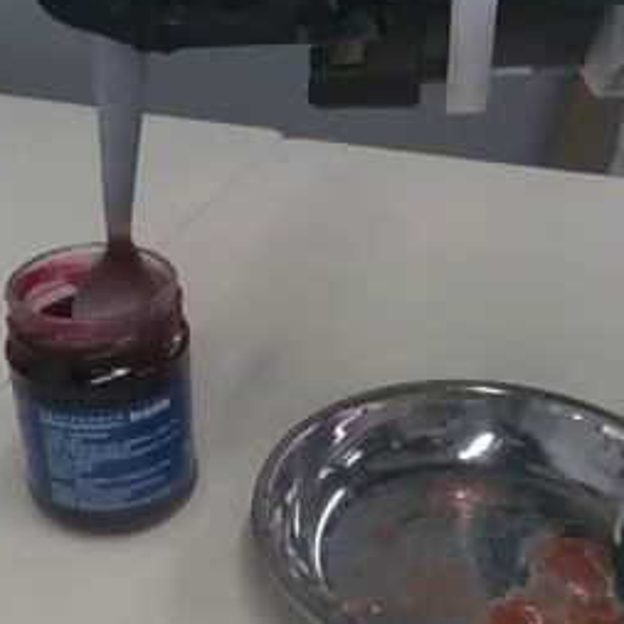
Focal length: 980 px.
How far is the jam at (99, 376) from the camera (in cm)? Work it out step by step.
Actual size ~ 8.9 cm
Edges: (92, 245), (108, 531)
Size in pixels = sqrt((108 - 92)**2 + (531 - 245)**2) = 286 px
Distance from the camera = focal length * actual size / size in pixels = 980 * 8.9 / 286 = 30.5 cm
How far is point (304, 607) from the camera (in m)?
0.256
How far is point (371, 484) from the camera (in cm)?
32.1
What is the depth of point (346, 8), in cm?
22.3
